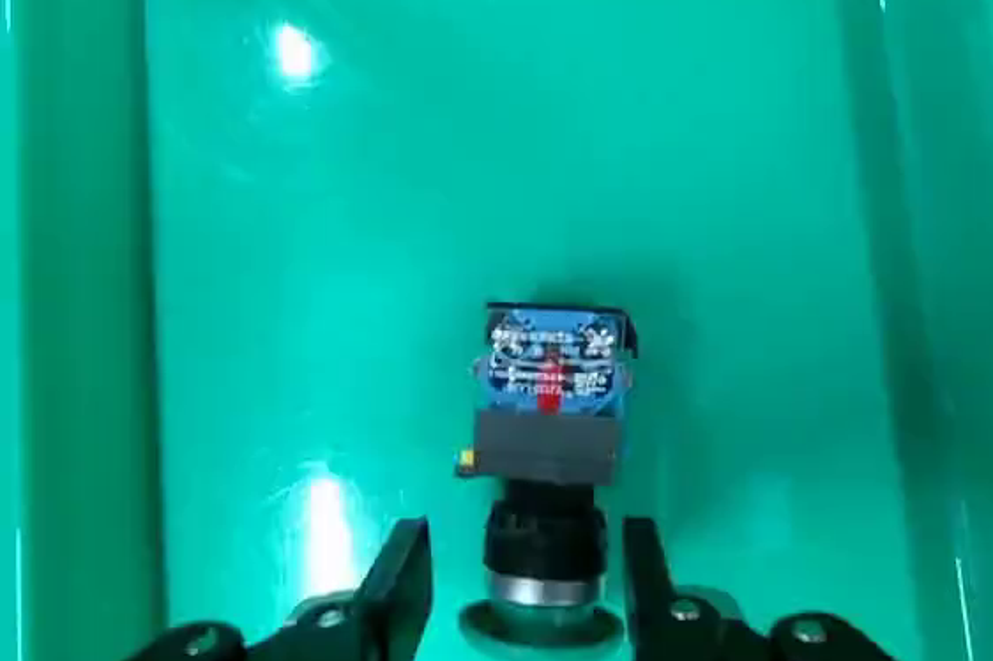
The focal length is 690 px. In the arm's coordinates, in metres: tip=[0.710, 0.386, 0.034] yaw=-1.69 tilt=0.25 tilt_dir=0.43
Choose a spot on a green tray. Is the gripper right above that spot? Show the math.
Green tray: pixel (232, 232)
Spot straight below the gripper: (530, 545)
Offset right in the picture ≈ -0.091 m
Offset up in the picture ≈ 0.081 m
Picture right, in the arm's axes = (cos(yaw), sin(yaw)) = (cos(-1.69), sin(-1.69)) = (-0.119, -0.993)
Picture up, in the arm's axes = (-sin(yaw), cos(yaw)) = (0.993, -0.119)
Move = offset right * picture right + offset up * picture up = -0.091 * (-0.119, -0.993) + 0.081 * (0.993, -0.119) = (0.091, 0.081) m
Target = tip + move = (0.710, 0.386) + (0.091, 0.081) = (0.801, 0.467) m
Distance to move = sqrt(0.091^2 + 0.081^2) = 0.122 m
Lined up (within 0.02 m)? 0.122 >= 0.02, so no
